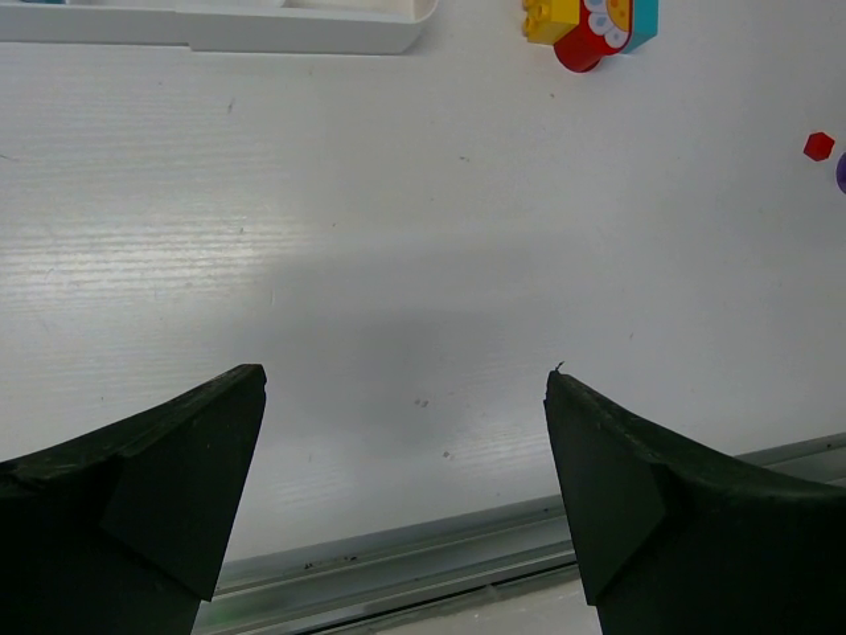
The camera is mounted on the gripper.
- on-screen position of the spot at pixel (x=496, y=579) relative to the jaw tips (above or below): below
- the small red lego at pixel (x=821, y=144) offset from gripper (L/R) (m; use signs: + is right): 0.32
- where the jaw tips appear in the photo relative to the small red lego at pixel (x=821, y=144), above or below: below
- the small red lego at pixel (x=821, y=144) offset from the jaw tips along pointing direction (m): 0.28
